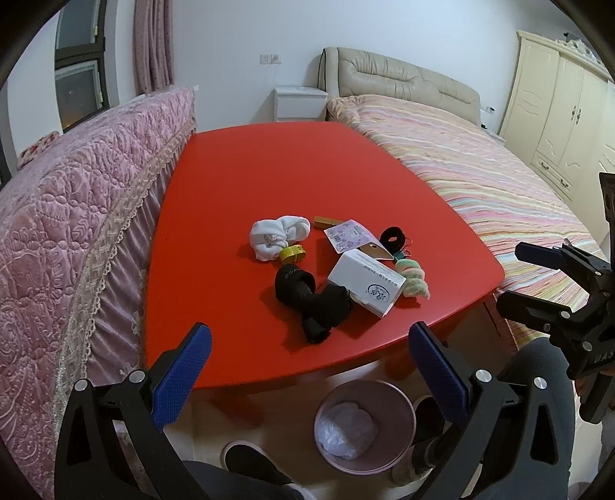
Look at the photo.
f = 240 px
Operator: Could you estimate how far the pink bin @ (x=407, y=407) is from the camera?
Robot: roughly 0.388 m
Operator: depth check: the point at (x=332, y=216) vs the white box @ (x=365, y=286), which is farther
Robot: the point at (x=332, y=216)
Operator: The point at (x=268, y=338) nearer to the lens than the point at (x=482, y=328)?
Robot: yes
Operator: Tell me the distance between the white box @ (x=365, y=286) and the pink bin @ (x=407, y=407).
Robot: roughly 0.362 m
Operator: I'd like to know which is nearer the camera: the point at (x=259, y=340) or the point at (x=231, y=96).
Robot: the point at (x=259, y=340)
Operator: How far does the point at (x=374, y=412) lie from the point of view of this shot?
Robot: roughly 0.501 m
